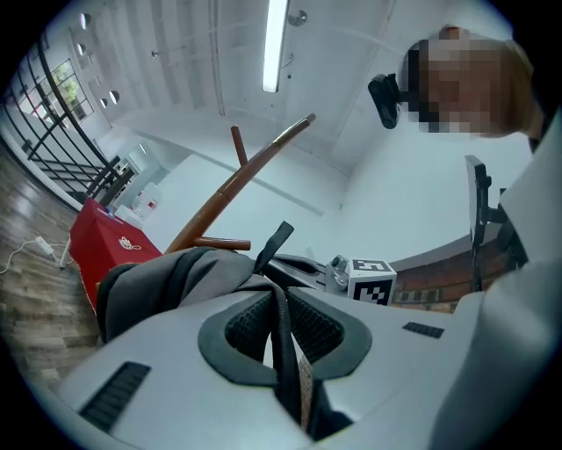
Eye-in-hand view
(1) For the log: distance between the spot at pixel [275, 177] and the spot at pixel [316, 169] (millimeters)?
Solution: Roughly 695 mm in a straight line.
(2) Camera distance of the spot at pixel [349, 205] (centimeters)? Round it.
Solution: Roughly 152 cm from the viewpoint.
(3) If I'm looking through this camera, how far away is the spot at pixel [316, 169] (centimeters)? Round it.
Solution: Close to 196 cm.
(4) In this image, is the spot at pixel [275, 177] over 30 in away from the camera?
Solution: yes
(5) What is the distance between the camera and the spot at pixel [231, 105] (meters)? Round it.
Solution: I'd estimate 2.08 m.
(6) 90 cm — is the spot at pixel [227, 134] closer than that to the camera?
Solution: no
